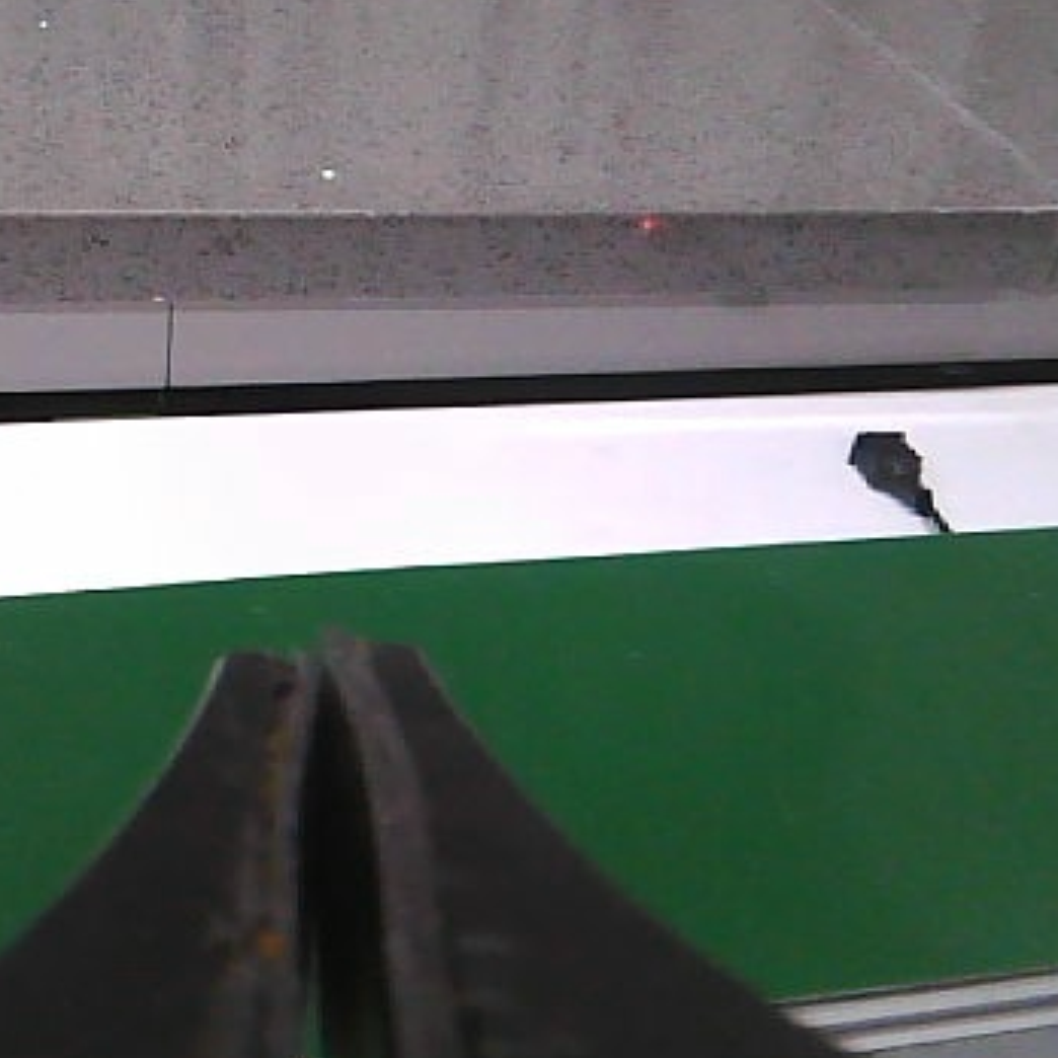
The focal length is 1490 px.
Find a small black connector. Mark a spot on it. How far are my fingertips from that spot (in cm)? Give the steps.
Where the fingertips would meet: pixel (304, 835), depth: about 11.6 cm
Small black connector: pixel (886, 457), depth: about 62.1 cm
Forward = object depth - fingertip depth = 62.1 - 11.6 = 50.5 cm
Right of the fingertips: about 23.8 cm
Down from the fingertips: about -1.3 cm
Straight-line distance = sqrt(forward^2 + right^2 + down^2) = sqrt(50.5^2 + 23.8^2 + (-1.3)^2) = 55.8 cm
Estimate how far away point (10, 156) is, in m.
0.590
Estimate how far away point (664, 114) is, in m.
0.680
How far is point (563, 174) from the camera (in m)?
0.619
